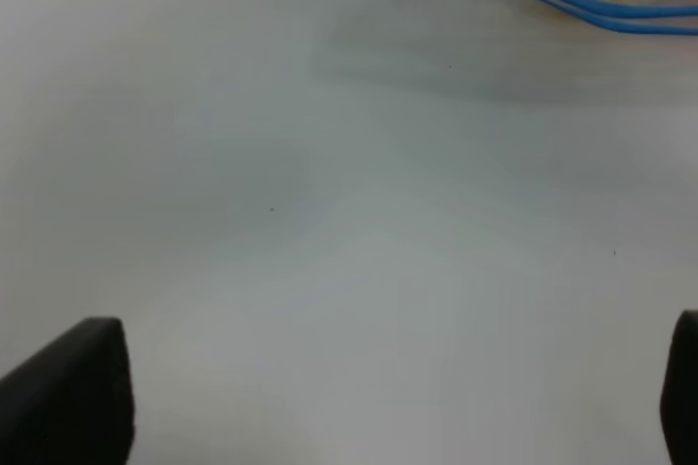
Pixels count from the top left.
- the blue zip strip seen at (581, 0) distance along gripper axis (millimetres): 396
- the blue zip strip seen at (581, 0) side-to-side offset (millimetres; count right as positive): +127
